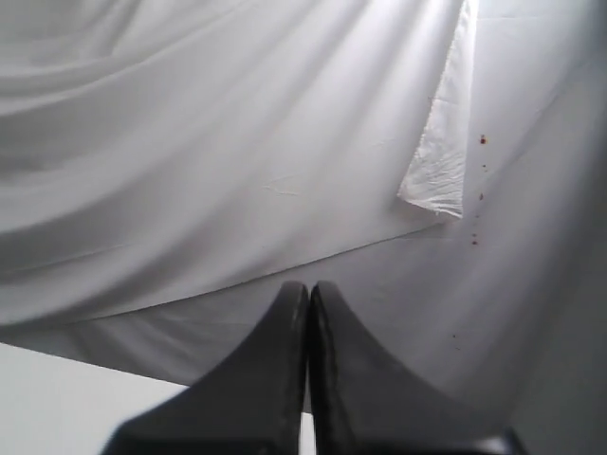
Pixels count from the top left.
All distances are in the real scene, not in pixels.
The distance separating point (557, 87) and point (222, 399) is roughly 118.2 centimetres.
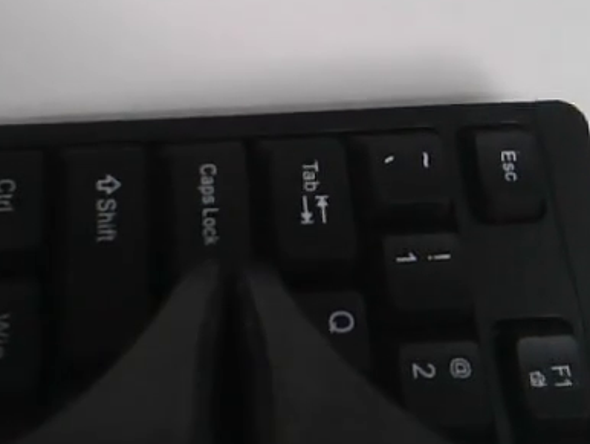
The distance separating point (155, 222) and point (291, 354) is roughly 5.7 centimetres.
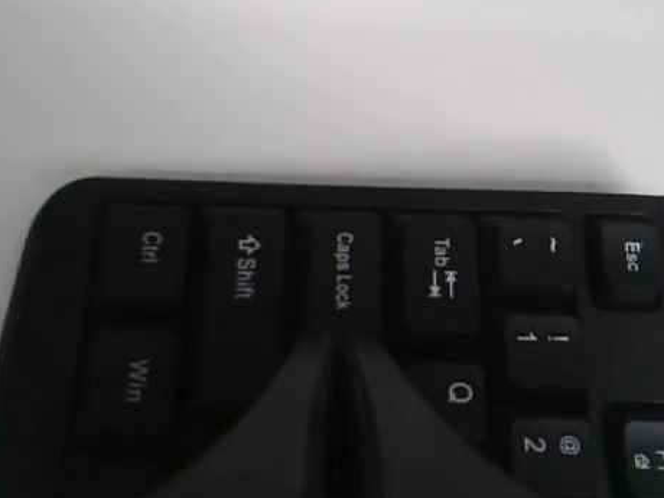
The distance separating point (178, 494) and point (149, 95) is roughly 11.8 centimetres.
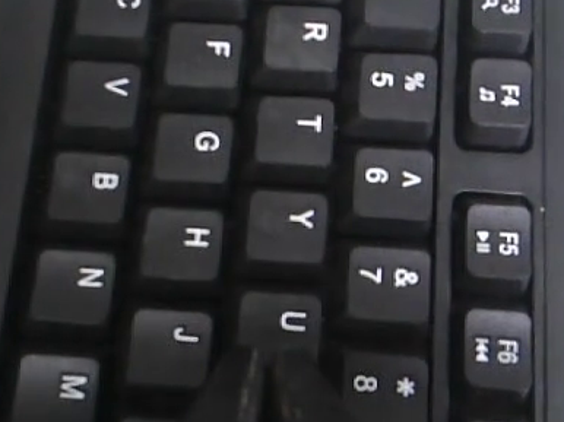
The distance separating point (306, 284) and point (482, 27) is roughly 6.0 centimetres.
